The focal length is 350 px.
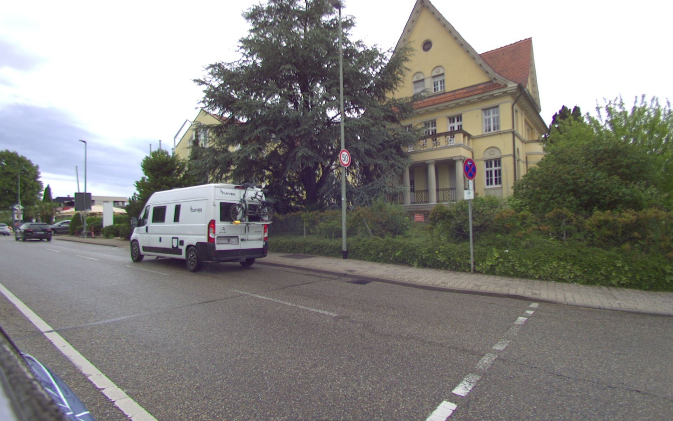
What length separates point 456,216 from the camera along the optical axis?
397 inches

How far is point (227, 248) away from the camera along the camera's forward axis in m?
8.79

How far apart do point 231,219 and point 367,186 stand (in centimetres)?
902

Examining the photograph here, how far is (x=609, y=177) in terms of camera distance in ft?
29.2

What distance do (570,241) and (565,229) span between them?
1931 millimetres

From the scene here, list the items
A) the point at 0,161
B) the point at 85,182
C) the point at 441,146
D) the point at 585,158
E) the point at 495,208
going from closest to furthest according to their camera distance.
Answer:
the point at 585,158
the point at 495,208
the point at 441,146
the point at 85,182
the point at 0,161

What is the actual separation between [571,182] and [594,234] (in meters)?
1.50

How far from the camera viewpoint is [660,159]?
9.17 metres

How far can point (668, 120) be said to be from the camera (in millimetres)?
11060

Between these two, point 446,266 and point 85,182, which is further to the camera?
point 85,182

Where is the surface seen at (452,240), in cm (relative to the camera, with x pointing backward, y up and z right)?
(-1092, -93, 378)

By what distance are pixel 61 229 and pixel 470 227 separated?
44.3 meters

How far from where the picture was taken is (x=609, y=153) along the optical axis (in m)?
9.11

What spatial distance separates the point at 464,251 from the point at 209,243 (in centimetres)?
695

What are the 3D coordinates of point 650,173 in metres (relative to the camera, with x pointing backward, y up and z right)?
(-8.92, 0.90, 8.15)

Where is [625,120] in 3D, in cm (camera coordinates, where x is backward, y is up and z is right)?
(-1209, 298, 1018)

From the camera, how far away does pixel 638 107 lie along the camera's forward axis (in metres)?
12.3

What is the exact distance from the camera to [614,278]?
794 cm

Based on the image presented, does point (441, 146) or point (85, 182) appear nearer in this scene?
point (441, 146)

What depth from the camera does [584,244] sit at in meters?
8.41

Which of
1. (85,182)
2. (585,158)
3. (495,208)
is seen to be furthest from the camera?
(85,182)

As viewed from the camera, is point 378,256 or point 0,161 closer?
point 378,256

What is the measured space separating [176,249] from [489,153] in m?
19.4
